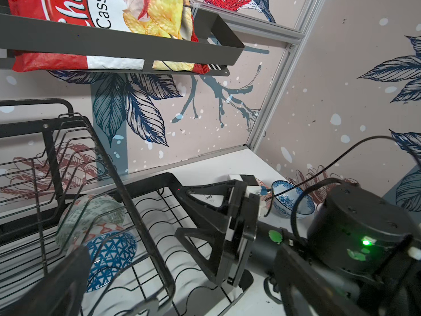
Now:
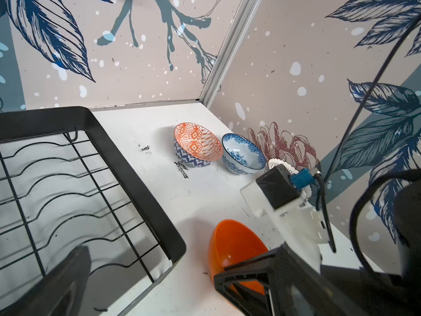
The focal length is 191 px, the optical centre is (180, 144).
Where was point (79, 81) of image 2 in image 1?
[159, 148]
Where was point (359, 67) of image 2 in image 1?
[398, 119]
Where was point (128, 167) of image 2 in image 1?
hidden
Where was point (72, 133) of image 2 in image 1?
[161, 189]
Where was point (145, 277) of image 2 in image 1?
[225, 298]
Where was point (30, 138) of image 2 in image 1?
[139, 196]
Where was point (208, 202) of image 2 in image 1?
hidden
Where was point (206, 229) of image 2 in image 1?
hidden
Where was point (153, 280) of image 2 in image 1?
[230, 301]
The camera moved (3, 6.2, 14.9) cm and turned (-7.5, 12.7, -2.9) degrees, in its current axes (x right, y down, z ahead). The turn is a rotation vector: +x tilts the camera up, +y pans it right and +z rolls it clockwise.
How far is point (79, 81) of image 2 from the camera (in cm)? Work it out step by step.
Match in image 1: (159, 148)
Lens distortion: small, but non-square pixels can throw off triangulation
Depth ≈ 44.2 cm
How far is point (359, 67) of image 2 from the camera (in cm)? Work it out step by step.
Match in image 1: (398, 119)
Lens distortion: small, but non-square pixels can throw off triangulation
Depth ≈ 44.3 cm
